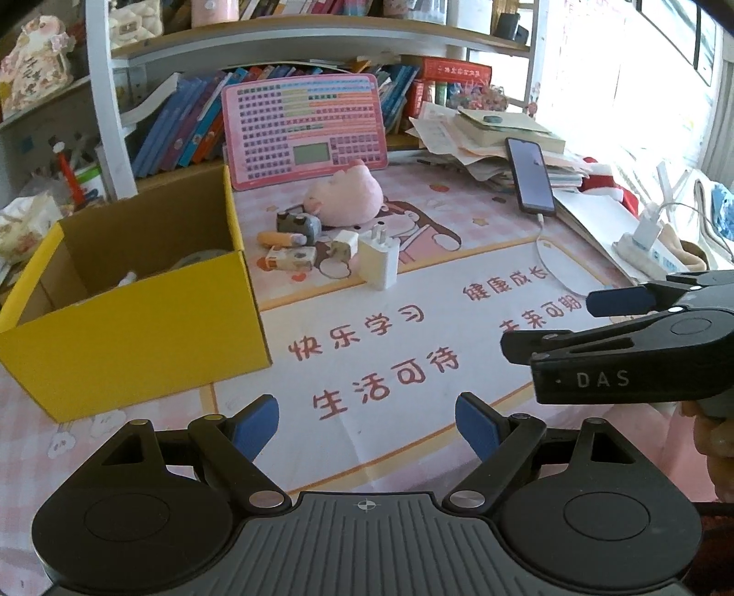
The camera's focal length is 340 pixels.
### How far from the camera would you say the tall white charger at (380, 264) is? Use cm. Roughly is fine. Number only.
35

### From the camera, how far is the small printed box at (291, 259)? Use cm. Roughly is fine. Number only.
39

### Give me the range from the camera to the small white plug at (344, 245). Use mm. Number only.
397

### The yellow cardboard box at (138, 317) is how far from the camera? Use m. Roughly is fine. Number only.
0.20

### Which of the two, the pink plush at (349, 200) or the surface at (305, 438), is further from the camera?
pink plush at (349, 200)

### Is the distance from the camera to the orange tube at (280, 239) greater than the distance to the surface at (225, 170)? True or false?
true

